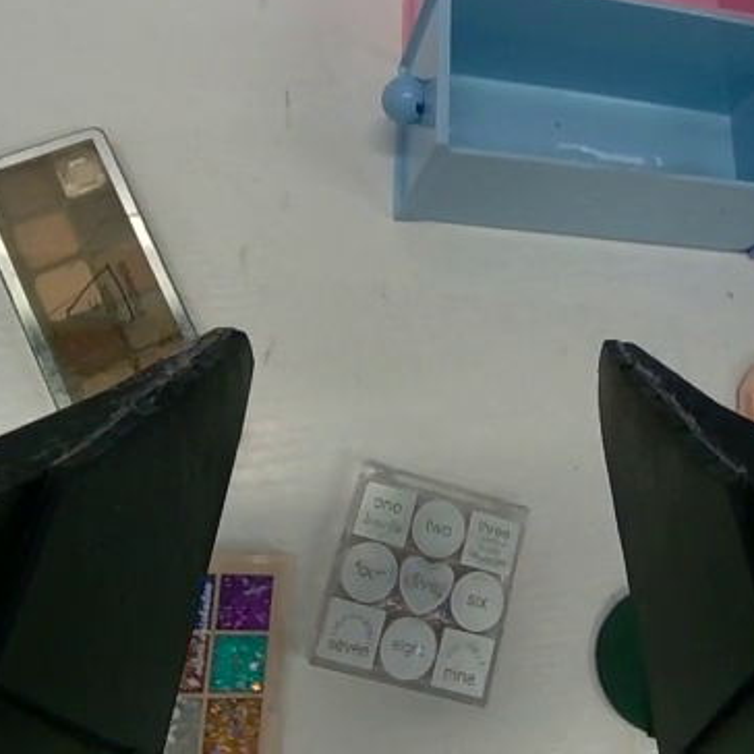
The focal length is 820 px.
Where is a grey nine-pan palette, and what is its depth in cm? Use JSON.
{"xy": [421, 583], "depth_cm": 28.6}
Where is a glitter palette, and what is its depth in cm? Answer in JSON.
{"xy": [228, 661], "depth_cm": 26.7}
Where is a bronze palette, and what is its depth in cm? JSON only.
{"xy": [75, 264], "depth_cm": 29.1}
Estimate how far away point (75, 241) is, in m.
0.294
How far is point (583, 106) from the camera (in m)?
0.373
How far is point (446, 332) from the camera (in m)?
0.328
